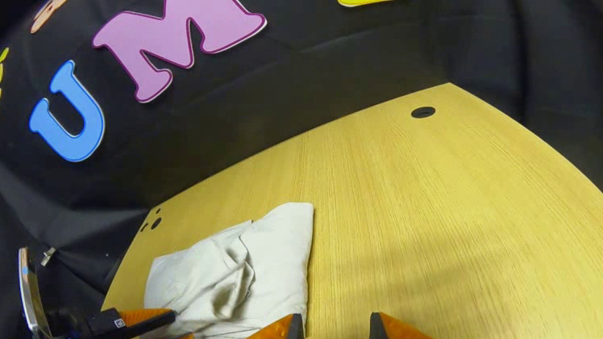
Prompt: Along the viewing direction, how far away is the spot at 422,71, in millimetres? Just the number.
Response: 613

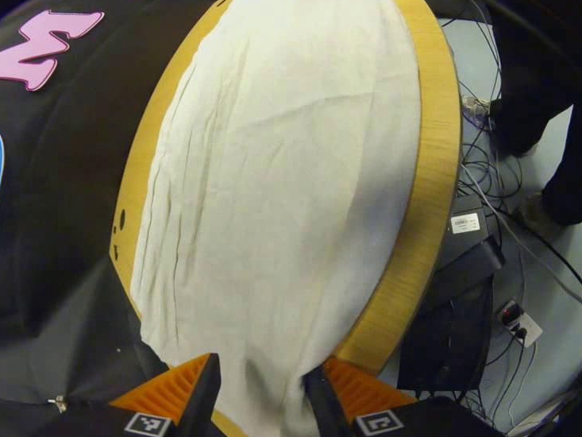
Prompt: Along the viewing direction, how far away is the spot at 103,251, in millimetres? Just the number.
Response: 607

